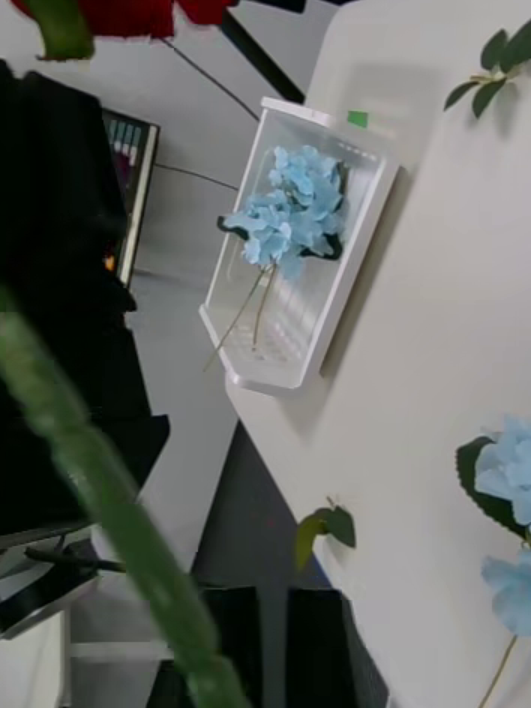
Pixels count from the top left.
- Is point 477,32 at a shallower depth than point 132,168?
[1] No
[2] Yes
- 2
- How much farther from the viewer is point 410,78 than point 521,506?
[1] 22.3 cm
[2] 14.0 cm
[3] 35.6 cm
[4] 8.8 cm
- 3
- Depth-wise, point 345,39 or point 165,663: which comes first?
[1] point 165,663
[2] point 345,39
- 2
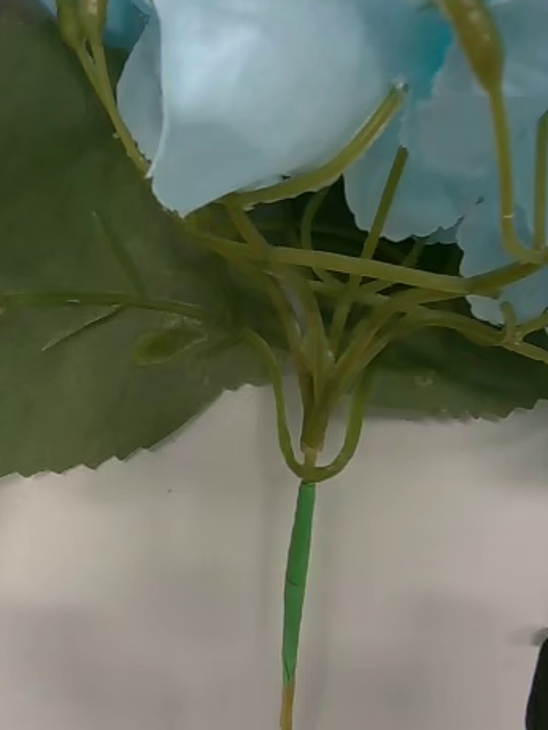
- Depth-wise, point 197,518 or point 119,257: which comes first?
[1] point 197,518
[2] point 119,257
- 2
